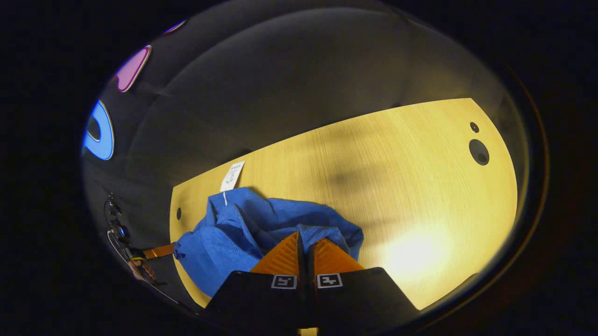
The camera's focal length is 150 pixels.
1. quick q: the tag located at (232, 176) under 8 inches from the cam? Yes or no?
No
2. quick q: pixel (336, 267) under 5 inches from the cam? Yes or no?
Yes
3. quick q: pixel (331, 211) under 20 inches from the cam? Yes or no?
Yes
